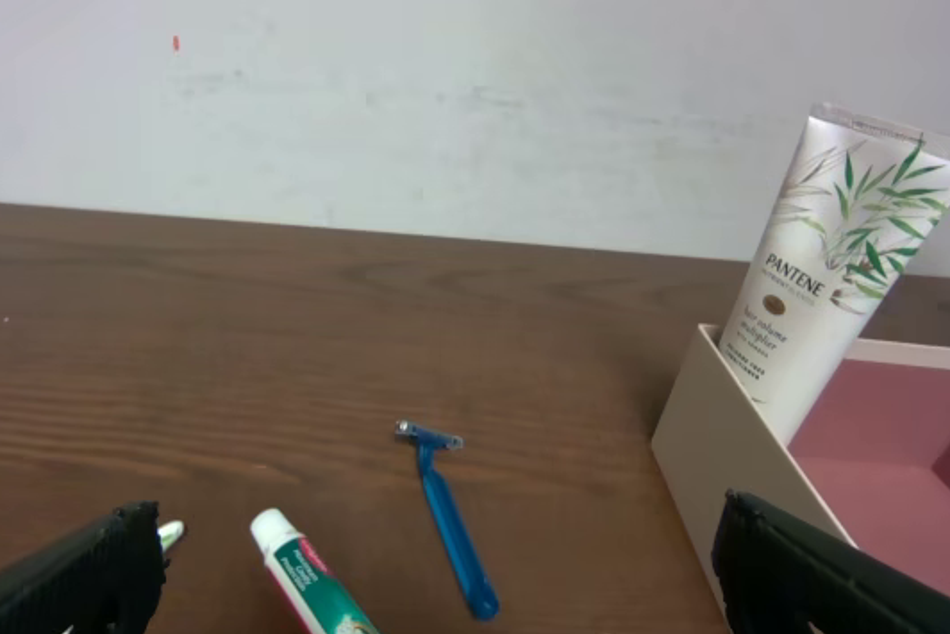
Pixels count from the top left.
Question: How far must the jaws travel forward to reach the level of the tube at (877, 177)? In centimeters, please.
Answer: ~16.4 cm

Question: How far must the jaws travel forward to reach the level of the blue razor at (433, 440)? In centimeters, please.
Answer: ~21.3 cm

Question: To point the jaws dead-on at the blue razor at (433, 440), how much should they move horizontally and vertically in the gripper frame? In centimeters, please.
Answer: right 0.3 cm, then down 14.6 cm

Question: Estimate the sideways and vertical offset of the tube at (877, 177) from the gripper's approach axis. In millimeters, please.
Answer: right 182 mm, then up 23 mm

